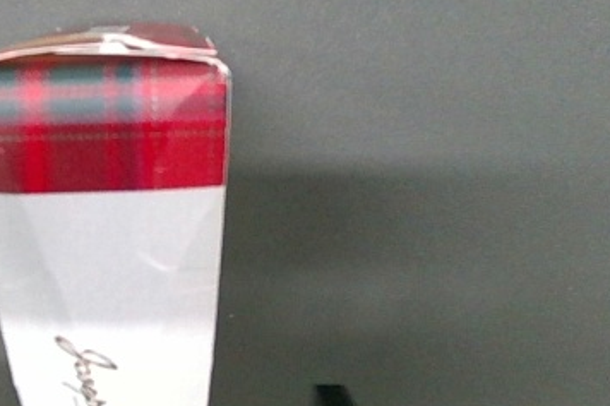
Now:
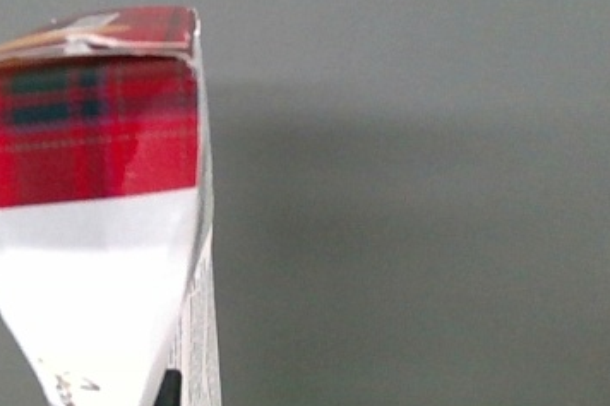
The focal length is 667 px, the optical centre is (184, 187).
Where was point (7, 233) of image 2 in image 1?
moved
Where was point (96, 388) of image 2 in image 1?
moved
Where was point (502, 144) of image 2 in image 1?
out of view
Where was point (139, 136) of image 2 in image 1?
moved
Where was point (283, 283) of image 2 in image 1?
out of view
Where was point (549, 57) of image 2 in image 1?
out of view
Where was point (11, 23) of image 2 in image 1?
out of view
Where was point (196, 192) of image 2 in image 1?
moved
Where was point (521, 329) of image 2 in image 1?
out of view
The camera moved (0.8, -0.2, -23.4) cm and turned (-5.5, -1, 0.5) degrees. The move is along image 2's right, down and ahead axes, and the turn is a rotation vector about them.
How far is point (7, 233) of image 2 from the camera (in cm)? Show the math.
Same point in image 1: it moved, so can't triangulate
Depth ≈ 8.9 cm
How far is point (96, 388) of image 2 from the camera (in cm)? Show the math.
Same point in image 1: it moved, so can't triangulate
Depth ≈ 9.6 cm
